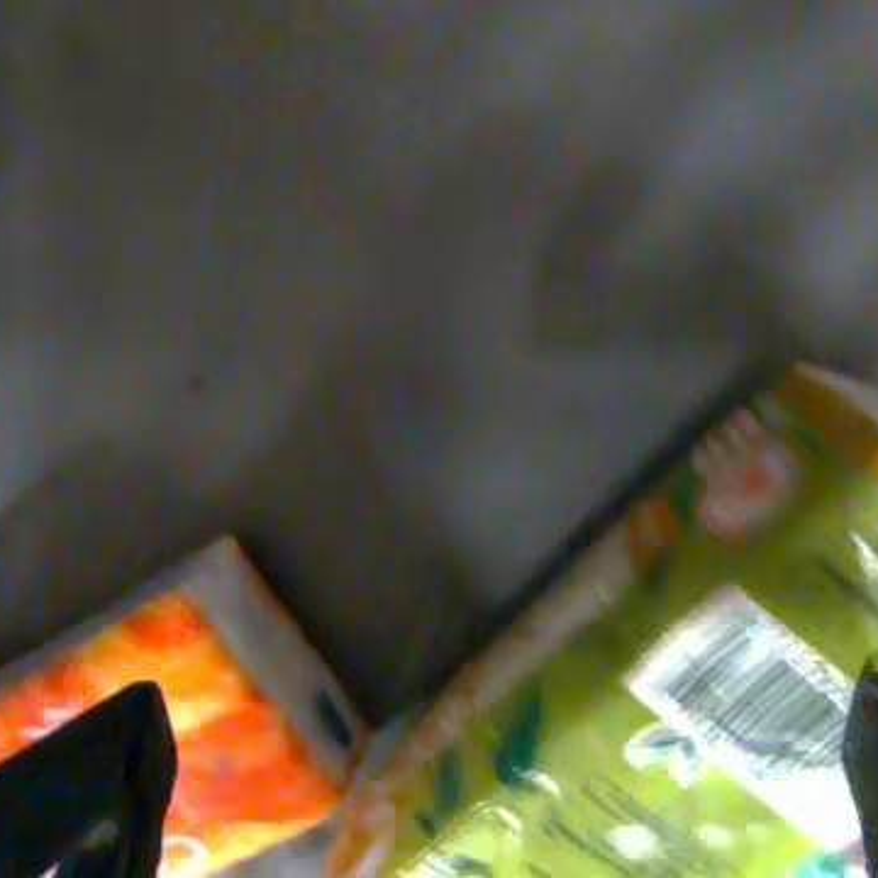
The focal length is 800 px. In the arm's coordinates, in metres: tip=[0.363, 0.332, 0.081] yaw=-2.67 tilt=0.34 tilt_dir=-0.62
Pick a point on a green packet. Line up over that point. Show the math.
Green packet: pixel (623, 752)
Spot straight below the gripper: (539, 634)
Offset right in the image ≈ 0.014 m
Offset up in the image ≈ -0.010 m
Image right, in the arm's axes = (cos(yaw), sin(yaw)) = (cos(-2.67), sin(-2.67)) = (-0.891, -0.454)
Image up, in the arm's axes = (-sin(yaw), cos(yaw)) = (0.454, -0.891)
Move = offset right × image right + offset up × image up = 0.014 × (-0.891, -0.454) + (-0.010) × (0.454, -0.891) = (-0.017, 0.003) m
New position = tip + move = (0.363, 0.332) + (-0.017, 0.003) = (0.346, 0.335) m
Distance to move = √((-0.017)² + 0.003²) = 0.017 m
Already lined up (within 0.02 m)? 0.017 < 0.02, so yes
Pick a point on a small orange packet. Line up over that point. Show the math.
Small orange packet: pixel (206, 637)
Spot straight below the gripper: (539, 634)
Offset right in the image ≈ -0.059 m
Offset up in the image ≈ -0.008 m
Image right, in the arm's axes = (cos(yaw), sin(yaw)) = (cos(-2.67), sin(-2.67)) = (-0.891, -0.454)
Image up, in the arm's axes = (-sin(yaw), cos(yaw)) = (0.454, -0.891)
Move = offset right × image right + offset up × image up = -0.059 × (-0.891, -0.454) + (-0.008) × (0.454, -0.891) = (0.049, 0.034) m
New position = tip + move = (0.363, 0.332) + (0.049, 0.034) = (0.412, 0.366) m
Distance to move = √(0.049² + 0.034²) = 0.060 m
Already lined up (within 0.02 m)? 0.060 ≥ 0.02, so no
